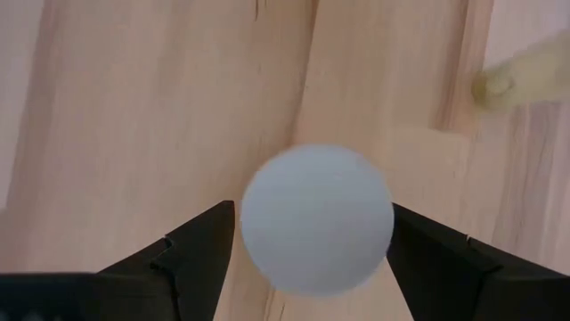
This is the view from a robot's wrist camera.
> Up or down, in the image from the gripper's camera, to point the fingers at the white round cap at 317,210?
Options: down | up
up
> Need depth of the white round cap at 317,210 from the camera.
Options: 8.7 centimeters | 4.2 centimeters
8.7 centimeters
